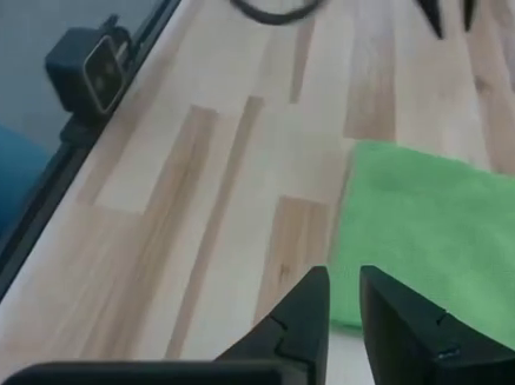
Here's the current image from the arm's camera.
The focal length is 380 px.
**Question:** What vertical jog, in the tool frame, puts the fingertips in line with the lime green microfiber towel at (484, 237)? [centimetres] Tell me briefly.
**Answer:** Shift 6.4 cm down.

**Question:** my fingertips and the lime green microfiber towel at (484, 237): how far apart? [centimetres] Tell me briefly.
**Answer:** Close to 22.3 cm.

